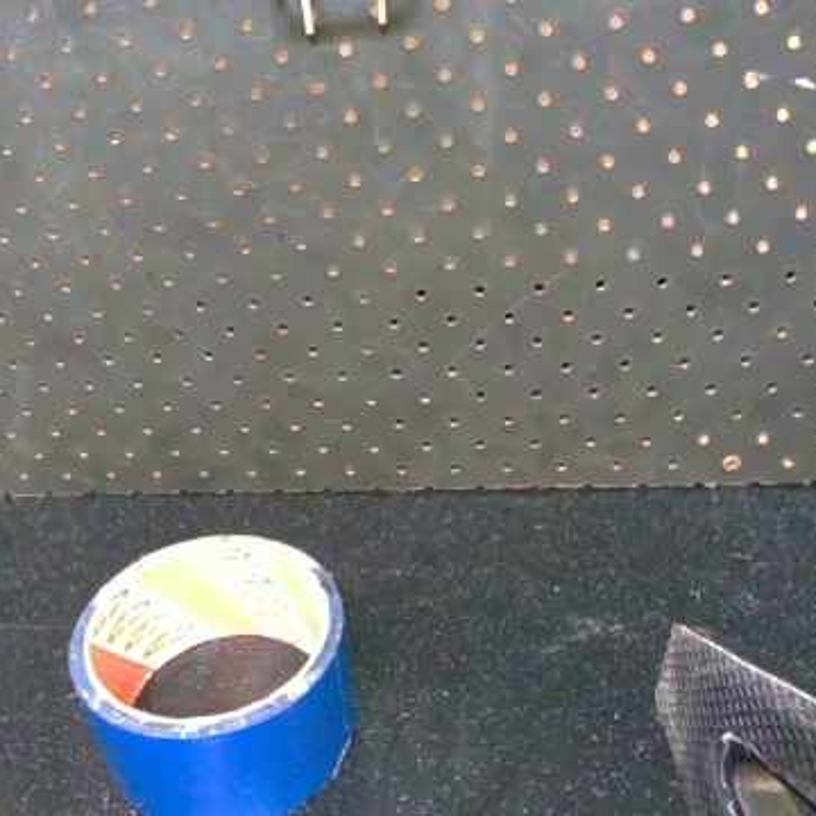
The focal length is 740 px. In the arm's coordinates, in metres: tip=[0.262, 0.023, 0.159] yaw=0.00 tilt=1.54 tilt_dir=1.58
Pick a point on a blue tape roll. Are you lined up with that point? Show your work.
Blue tape roll: at (241, 762)
Going straight down, the gripper lands: below the picture
Gap right in the picture ≈ -0.038 m
Gap up in the picture ≈ 0.065 m
Picture right, in the arm's axes = (cos(yaw), sin(yaw)) = (cos(0.00), sin(0.00)) = (1.000, 0.000)
Picture up, in the arm's axes = (-sin(yaw), cos(yaw)) = (0.000, 1.000)
Move = gap right × picture right + gap up × picture up = -0.038 × (1.000, 0.000) + 0.065 × (0.000, 1.000) = (-0.038, 0.065) m
Goal = tip + move = (0.262, 0.023) + (-0.038, 0.065) = (0.224, 0.088) m
Distance to move = √((-0.038)² + 0.065²) = 0.075 m
Lined up (within 0.02 m)? 0.075 ≥ 0.02, so no
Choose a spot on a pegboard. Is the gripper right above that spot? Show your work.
Pegboard: at (529, 241)
Going straight down, the gripper lands: below the picture
Gap right in the picture ≈ 0.080 m
Gap up in the picture ≈ 0.238 m
Picture right, in the arm's axes = (cos(yaw), sin(yaw)) = (cos(0.00), sin(0.00)) = (1.000, 0.000)
Picture up, in the arm's axes = (-sin(yaw), cos(yaw)) = (0.000, 1.000)
Move = gap right × picture right + gap up × picture up = 0.080 × (1.000, 0.000) + 0.238 × (0.000, 1.000) = (0.080, 0.238) m
Goal = tip + move = (0.262, 0.023) + (0.080, 0.238) = (0.342, 0.261) m
Distance to move = √(0.080² + 0.238²) = 0.251 m
Lined up (within 0.02 m)? 0.251 ≥ 0.02, so no
